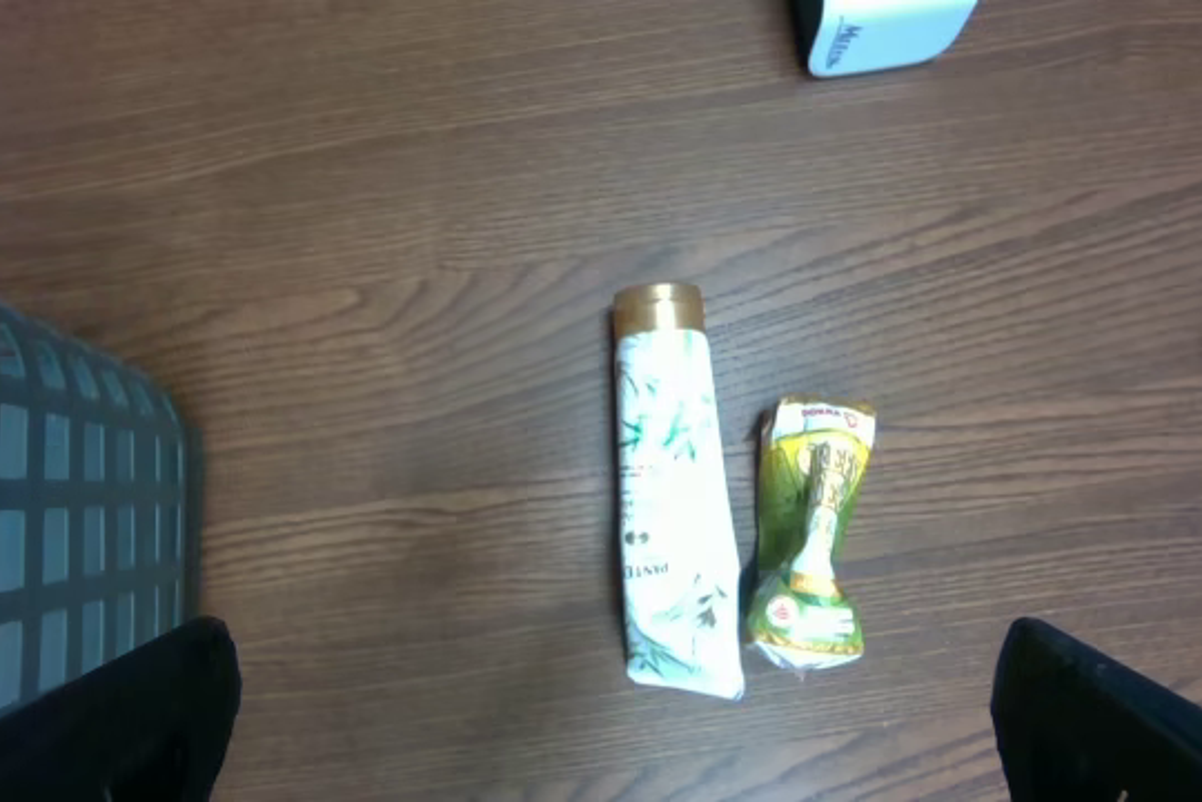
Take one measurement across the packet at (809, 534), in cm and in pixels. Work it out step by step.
Actual span ≈ 13.4 cm
Opposite edges: (802, 671), (817, 400)
Span in pixels = sqrt((817 - 802)^2 + (671 - 400)^2) = 271 px
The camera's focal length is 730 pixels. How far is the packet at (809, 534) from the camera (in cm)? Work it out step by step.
Distance from the camera = focal length * actual span / span in pixels = 730 * 13.4 / 271 = 36.1 cm
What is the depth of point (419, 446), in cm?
40.0
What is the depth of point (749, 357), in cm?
41.1
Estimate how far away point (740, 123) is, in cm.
42.9
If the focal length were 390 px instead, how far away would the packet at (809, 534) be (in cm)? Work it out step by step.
Distance from the camera = focal length * actual span / span in pixels = 390 * 13.4 / 271 = 19.3 cm
